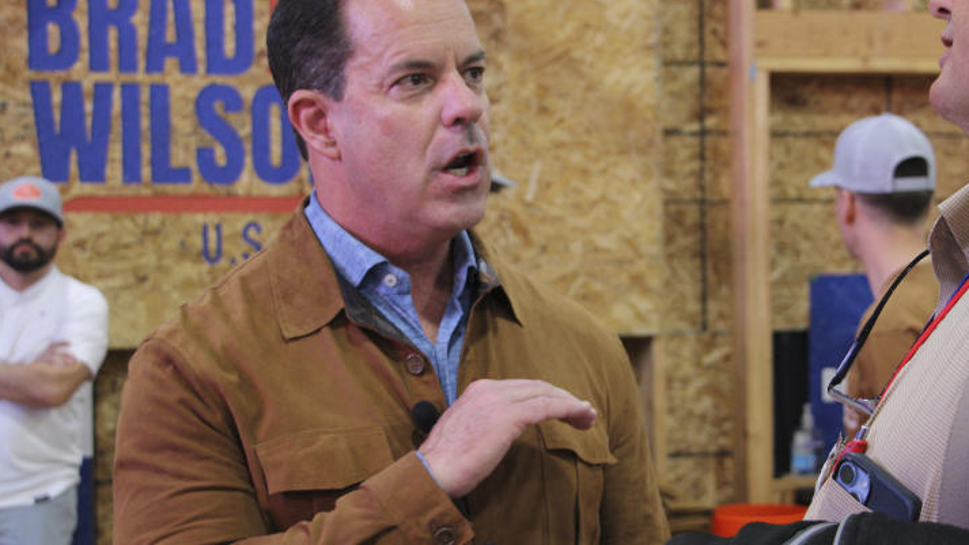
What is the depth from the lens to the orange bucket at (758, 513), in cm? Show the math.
Opposite edges: (711, 522), (806, 511)
Physical size across the line of sight ≈ 35.9 cm
Apparent size = √((806 − 711)² + (522 − 511)²) = 96 px
Focal length ≈ 1160 px
Distance from the camera = focal length × physical size ÷ apparent size = 1160 × 35.9 ÷ 96 = 433.8 cm
